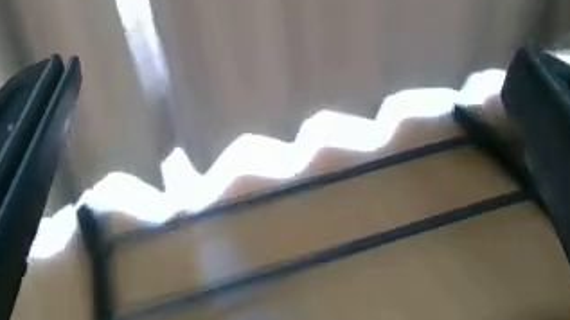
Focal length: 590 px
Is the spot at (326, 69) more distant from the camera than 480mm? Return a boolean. True
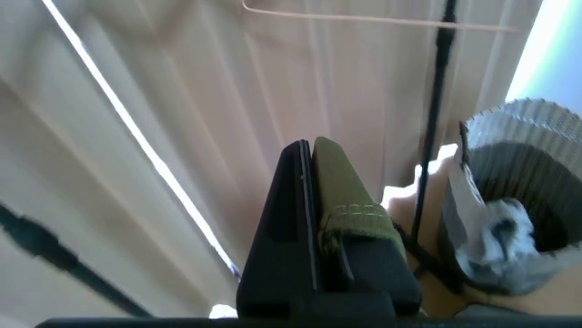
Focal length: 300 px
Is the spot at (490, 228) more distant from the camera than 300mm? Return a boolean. True
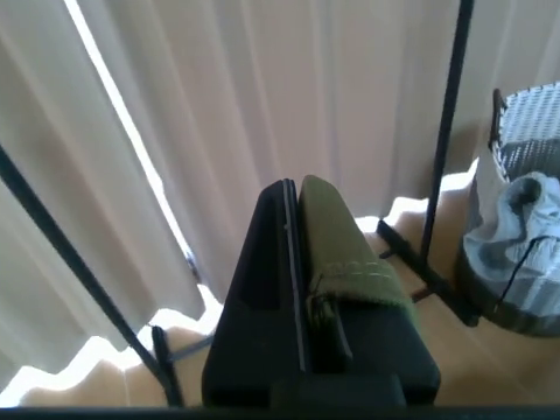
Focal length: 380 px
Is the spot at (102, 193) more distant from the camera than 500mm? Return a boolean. True
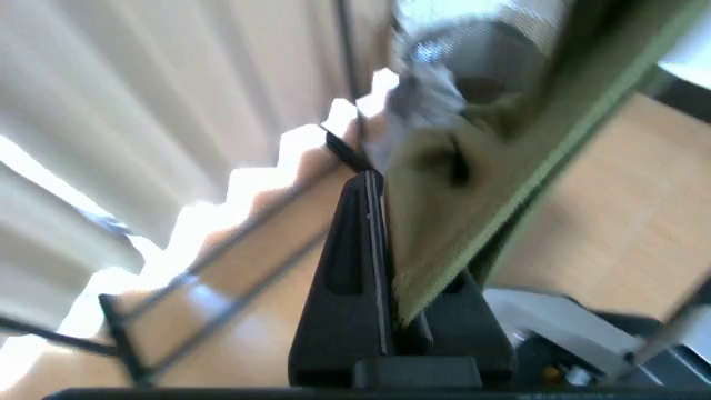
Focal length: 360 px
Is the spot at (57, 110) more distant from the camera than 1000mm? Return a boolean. False
